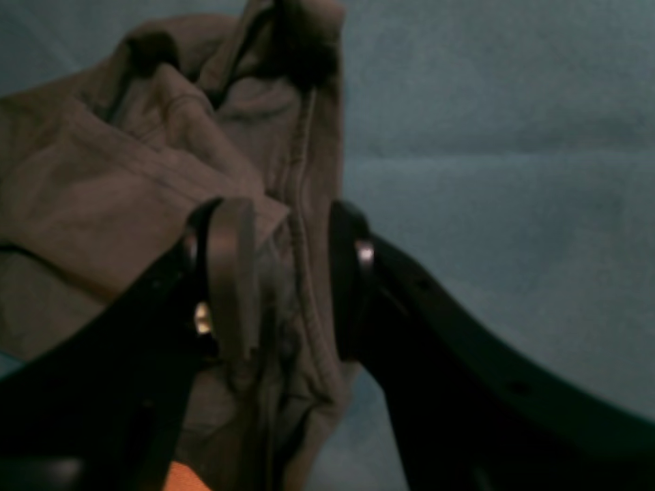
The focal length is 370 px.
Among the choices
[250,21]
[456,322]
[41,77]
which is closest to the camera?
[456,322]

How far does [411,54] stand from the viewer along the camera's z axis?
0.557 feet

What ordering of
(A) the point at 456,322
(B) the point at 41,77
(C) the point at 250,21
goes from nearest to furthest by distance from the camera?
(A) the point at 456,322
(C) the point at 250,21
(B) the point at 41,77

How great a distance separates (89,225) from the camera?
0.508ft

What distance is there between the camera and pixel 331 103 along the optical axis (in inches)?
6.53

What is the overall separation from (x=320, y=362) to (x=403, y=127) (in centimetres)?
10.7

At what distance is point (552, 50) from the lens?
16.0cm

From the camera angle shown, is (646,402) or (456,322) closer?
(456,322)

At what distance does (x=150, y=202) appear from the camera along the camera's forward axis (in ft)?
0.484

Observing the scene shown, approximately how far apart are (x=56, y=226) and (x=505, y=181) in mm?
200

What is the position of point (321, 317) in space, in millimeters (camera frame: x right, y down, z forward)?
(-3, 28, 148)

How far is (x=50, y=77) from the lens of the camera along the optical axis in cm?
22.8

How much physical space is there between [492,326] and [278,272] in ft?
0.296

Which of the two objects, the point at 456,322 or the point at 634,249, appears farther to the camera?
the point at 634,249

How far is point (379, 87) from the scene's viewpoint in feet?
0.564

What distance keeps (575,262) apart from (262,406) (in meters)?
0.135

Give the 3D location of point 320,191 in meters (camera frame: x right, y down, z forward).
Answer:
(-0.003, -0.022, 0.157)

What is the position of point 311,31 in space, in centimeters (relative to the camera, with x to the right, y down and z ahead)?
(-0.6, -8.1, 14.1)

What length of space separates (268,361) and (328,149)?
9.2cm

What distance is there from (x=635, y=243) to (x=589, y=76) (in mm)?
67

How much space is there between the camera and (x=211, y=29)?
0.490 ft

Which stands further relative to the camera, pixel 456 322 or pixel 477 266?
pixel 477 266

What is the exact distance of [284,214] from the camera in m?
0.147
